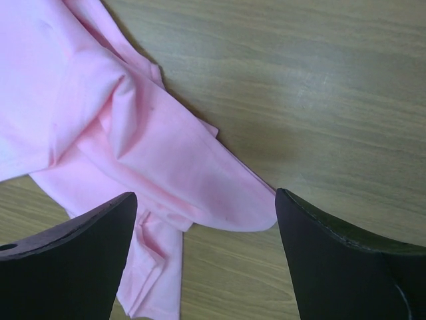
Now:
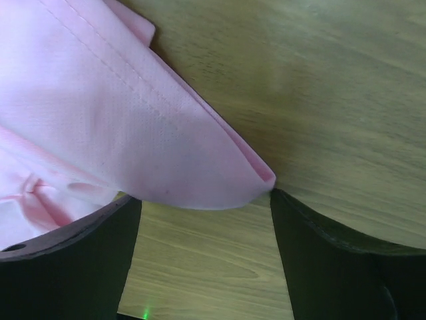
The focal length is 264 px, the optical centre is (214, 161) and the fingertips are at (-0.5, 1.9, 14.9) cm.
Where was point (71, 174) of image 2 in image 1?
[170, 206]
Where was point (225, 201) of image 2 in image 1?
[260, 224]
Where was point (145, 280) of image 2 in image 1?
[204, 307]
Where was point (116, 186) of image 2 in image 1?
[194, 213]
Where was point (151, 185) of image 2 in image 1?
[215, 213]
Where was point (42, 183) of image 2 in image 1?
[147, 218]
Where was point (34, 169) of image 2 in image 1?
[148, 205]
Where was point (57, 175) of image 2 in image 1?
[162, 207]
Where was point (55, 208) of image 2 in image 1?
[150, 238]
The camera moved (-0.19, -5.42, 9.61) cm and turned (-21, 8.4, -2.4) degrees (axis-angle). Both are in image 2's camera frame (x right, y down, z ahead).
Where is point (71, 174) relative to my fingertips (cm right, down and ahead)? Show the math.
In image 1: (170, 206)
Lens distortion: small
Corrected for the turn = (170, 206) rotated by (21, -8.4, 2.4) degrees = (128, 105)
Disparity in y = 105 - 174 = -69 px
Pixels from centre = 105 - 161 = -56 px
Depth = (focal length * move down - pixels from centre * move ahead) / disparity = (264 * (-5.42) - (-56) * 9.61) / (-69) = (-1430.88 - (-538.16)) / (-69) = -892.72 / (-69) = 12.9 cm
Right of the camera = (x - centre x) * depth / focal length = (71 - 214) * 12.9 / 264 = -7.0 cm
Down from the camera = (y - centre y) * depth / focal length = (174 - 161) * 12.9 / 264 = 0.6 cm
From the fingertips = (right, down, depth) - fingertips = (-7.0, 0.6, 12.9) - (-0.5, 1.9, 14.9) = (-6.5, -1.3, -2.0) cm
If I closed now, would that point be between the fingertips? no
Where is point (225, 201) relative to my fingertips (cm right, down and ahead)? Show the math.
In image 1: (260, 224)
Lens distortion: small
Corrected for the turn = (260, 224) rotated by (21, -8.4, 2.4) degrees = (219, 127)
Disparity in y = 127 - 201 = -74 px
Pixels from centre = 127 - 161 = -34 px
Depth = (focal length * move down - pixels from centre * move ahead) / disparity = (264 * (-5.42) - (-34) * 9.61) / (-74) = (-1430.88 - (-326.74)) / (-74) = -1104.14 / (-74) = 14.9 cm
Right of the camera = (x - centre x) * depth / focal length = (225 - 214) * 14.9 / 264 = 0.6 cm
Down from the camera = (y - centre y) * depth / focal length = (201 - 161) * 14.9 / 264 = 2.3 cm
From the fingertips = (right, down, depth) - fingertips = (0.6, 2.3, 14.9) - (-0.5, 1.9, 14.9) = (1.1, 0.4, 0.0) cm
If I closed now, would that point be between the fingertips? yes
